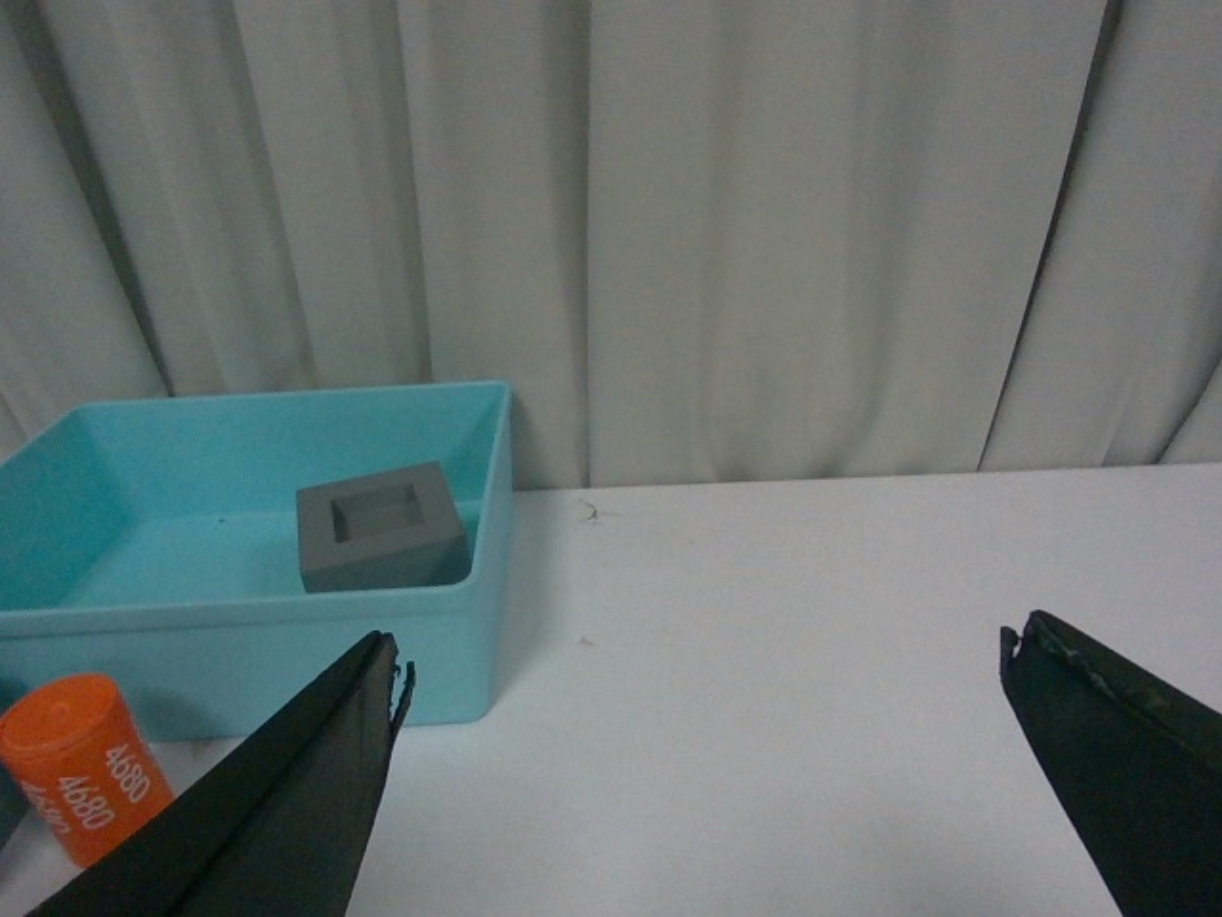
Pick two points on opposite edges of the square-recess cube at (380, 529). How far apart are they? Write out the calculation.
Real size ≈ 9.0 cm
Opposite edges: (298, 540), (460, 520)
Size in the image = √((460 - 298)² + (540 - 520)²) = 163 px
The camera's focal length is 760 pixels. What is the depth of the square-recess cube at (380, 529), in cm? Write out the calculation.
Distance = focal length × real size / size in the image = 760 × 9.0 / 163 = 42.0 cm
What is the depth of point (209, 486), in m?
0.580
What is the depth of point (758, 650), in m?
0.462
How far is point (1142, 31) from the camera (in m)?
0.430
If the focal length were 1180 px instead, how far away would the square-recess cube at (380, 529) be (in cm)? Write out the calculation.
Distance = focal length × real size / size in the image = 1180 × 9.0 / 163 = 65.2 cm
